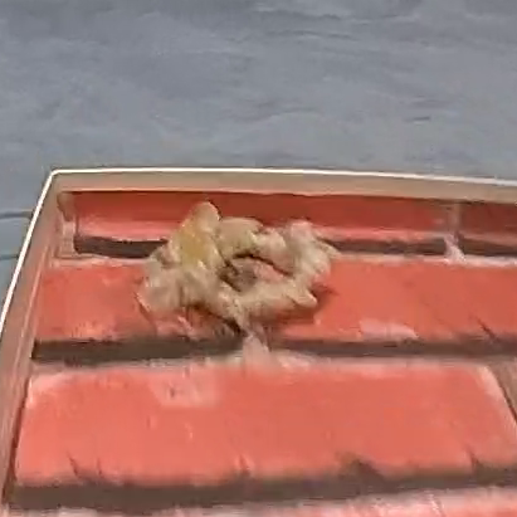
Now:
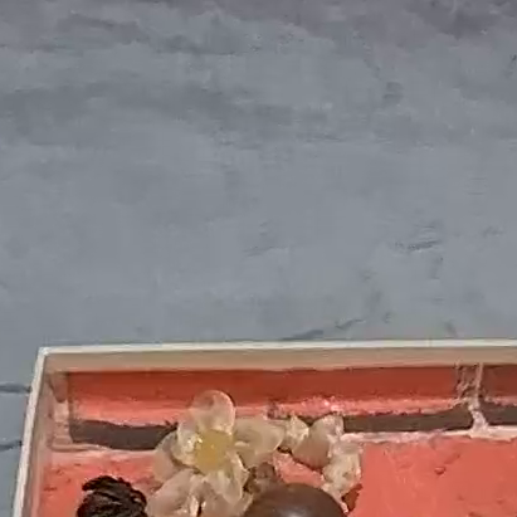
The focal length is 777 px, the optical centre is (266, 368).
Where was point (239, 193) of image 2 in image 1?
[250, 75]
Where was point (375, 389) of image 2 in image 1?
[356, 216]
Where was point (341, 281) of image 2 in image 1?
[336, 141]
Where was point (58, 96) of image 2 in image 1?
[90, 2]
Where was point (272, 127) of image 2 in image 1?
[288, 27]
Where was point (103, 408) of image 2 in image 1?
[105, 225]
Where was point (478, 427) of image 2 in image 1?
[452, 254]
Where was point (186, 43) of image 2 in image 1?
out of view
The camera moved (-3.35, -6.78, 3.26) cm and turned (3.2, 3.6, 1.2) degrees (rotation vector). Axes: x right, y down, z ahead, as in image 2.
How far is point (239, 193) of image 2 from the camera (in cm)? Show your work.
Match in image 1: (250, 75)
Lens distortion: too large to triangulate
Estimated depth ≈ 54.9 cm
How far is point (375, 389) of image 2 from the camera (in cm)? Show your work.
Match in image 1: (356, 216)
Lens distortion: small
Without the rotation = (356, 216) rotated by (-3.2, -3.6, -1.2) degrees = (304, 260)
Shift in y = 260 - 389 = -129 px
Pixels from centre = 260 - 368 = -108 px
Depth = (focal length * move down - pixels from centre * move ahead) / shift = (777 * (-6.78) - (-108) * 3.26) / (-129) = (-5268.06 - (-352.08)) / (-129) = -4915.98 / (-129) = 38.1 cm
